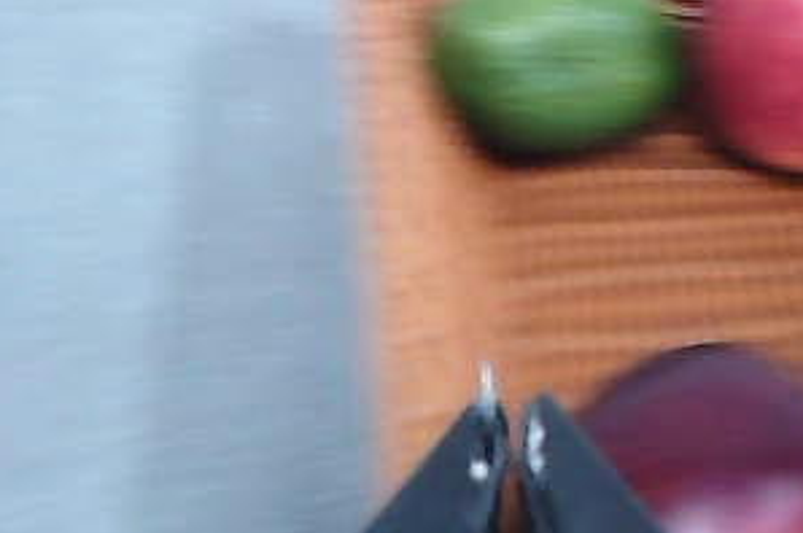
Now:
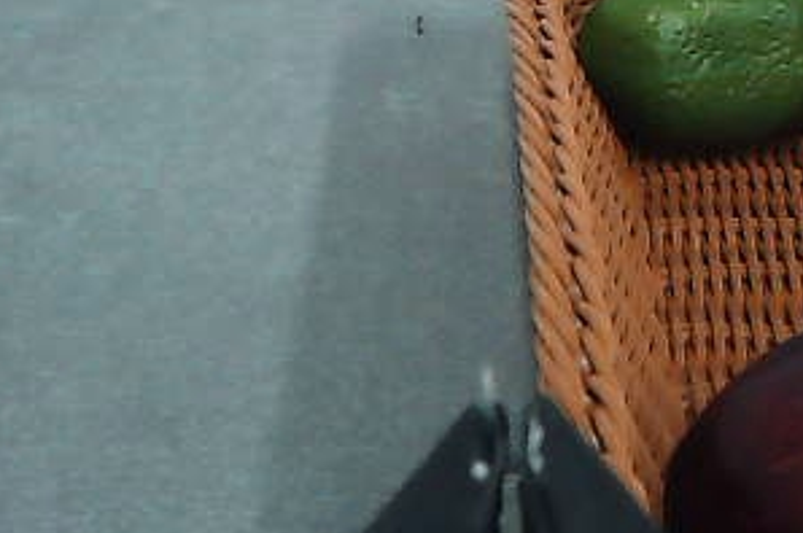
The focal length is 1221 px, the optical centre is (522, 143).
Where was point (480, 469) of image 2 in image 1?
on the gripper
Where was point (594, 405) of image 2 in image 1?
hidden
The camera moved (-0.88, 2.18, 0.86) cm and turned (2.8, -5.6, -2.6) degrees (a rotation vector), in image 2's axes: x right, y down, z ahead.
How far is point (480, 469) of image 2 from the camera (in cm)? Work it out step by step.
In image 1: it moves with the camera, so can't triangulate
Depth by eye ≈ 10.9 cm
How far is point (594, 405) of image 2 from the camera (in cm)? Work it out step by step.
In image 1: hidden, so can't triangulate
Depth by eye ≈ 21.2 cm
